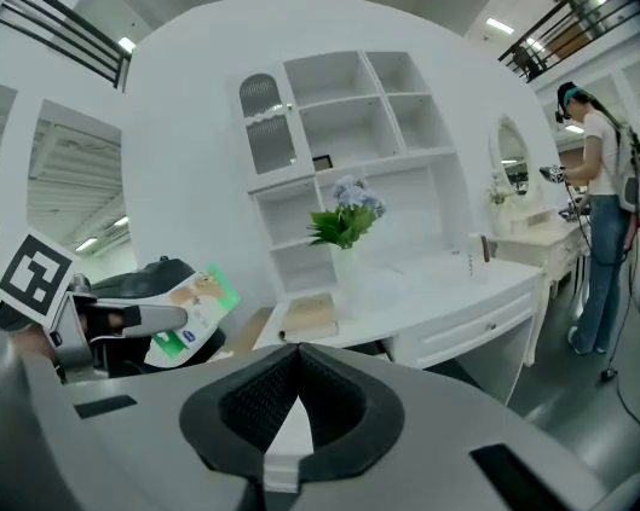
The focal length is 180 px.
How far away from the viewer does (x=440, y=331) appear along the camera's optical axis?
0.436 meters

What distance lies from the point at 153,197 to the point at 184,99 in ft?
2.507

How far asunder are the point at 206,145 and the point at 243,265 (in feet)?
2.668

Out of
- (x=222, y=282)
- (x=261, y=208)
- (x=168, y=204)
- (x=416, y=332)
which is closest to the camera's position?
(x=222, y=282)

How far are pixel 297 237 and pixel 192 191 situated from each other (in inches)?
29.40

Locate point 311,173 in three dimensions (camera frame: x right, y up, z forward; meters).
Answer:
(-0.031, 0.333, 0.702)

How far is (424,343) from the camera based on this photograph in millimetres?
438

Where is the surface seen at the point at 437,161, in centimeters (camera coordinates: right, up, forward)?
(65.0, 50.9, 85.8)

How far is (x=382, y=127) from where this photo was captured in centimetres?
77.3

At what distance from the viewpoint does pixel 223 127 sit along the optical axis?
0.912 m

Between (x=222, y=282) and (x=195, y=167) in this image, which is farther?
(x=195, y=167)

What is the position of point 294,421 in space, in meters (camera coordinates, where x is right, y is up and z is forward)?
(-0.051, -0.389, 0.341)

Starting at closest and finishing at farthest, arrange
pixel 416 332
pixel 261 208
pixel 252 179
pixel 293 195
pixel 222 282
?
1. pixel 222 282
2. pixel 416 332
3. pixel 252 179
4. pixel 261 208
5. pixel 293 195

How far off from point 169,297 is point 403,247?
107.7 centimetres

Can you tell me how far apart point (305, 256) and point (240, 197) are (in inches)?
20.37

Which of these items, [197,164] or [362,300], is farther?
[197,164]

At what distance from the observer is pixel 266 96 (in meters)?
0.654

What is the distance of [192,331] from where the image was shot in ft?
0.578

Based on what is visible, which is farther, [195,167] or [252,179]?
[195,167]

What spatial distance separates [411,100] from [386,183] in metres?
0.462

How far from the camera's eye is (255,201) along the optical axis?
73.2 cm

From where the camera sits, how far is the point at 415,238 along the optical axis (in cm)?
101.4

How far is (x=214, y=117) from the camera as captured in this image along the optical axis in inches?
35.40
